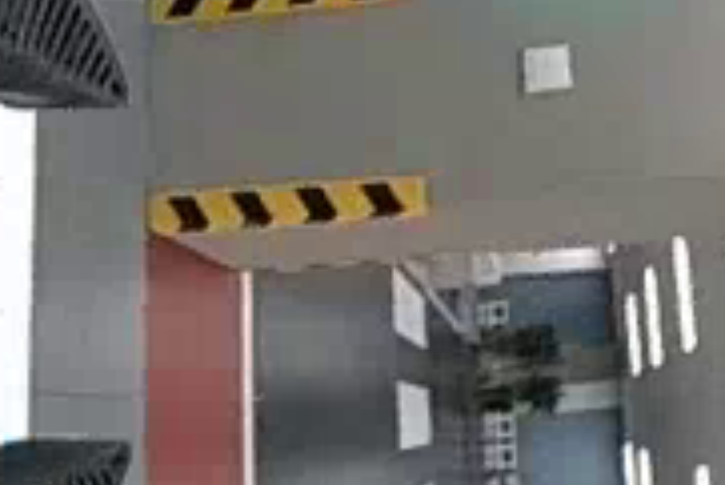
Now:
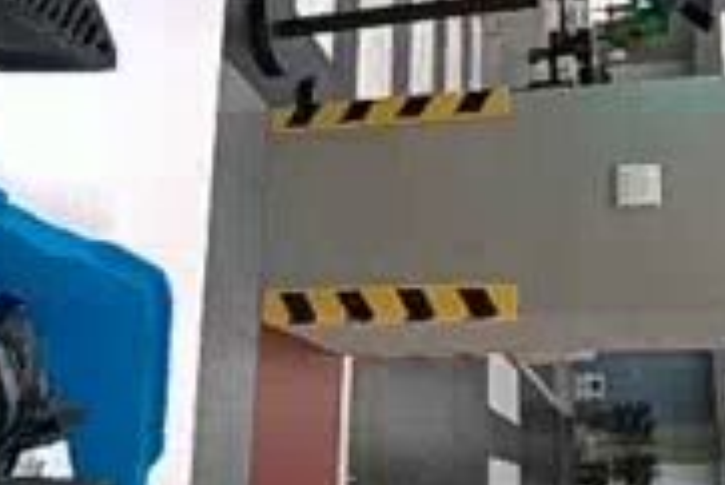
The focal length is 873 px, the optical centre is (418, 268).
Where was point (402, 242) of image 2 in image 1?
[300, 140]
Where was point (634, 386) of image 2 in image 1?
[537, 310]
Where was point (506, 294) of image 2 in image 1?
[412, 188]
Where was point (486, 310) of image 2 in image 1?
[392, 206]
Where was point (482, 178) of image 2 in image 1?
[382, 66]
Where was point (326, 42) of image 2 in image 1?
out of view
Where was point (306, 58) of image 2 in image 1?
out of view
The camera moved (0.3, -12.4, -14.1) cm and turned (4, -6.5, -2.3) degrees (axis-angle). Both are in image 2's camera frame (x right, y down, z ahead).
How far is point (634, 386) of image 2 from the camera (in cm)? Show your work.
Same point in image 1: (537, 310)
Lens distortion: small
Corrected for the turn = (537, 310) rotated by (-4, 6.5, 2.3) degrees = (638, 380)
Disparity in y = 380 − 386 = -6 px, too small to triangulate
Estimated depth ≈ 1141.8 cm
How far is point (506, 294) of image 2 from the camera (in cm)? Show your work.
Same point in image 1: (412, 188)
Lens distortion: small
Corrected for the turn = (412, 188) rotated by (-4, 6.5, 2.3) degrees = (513, 251)
Disparity in y = 251 − 294 = -43 px
Pixels from centre = 251 − 268 = -17 px
Depth = (focal length × move down − pixels from centre × move ahead) ÷ disparity = (873 × (-12.4) − (-17) × (-14.1)) ÷ (-43) = (-10825.2 − 239.7) ÷ (-43) = -11064.9 ÷ (-43) = 257.3 cm
